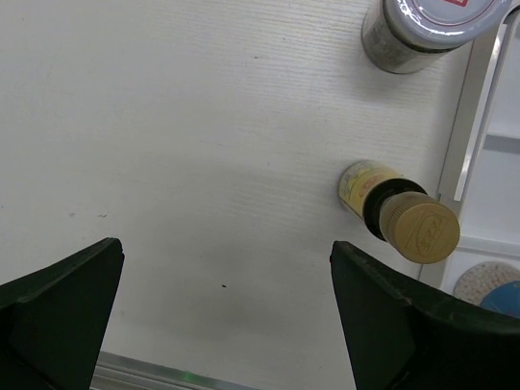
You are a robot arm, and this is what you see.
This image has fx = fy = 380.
Measured at the fingertips, my distance to the white divided tray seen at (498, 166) is 25 cm.
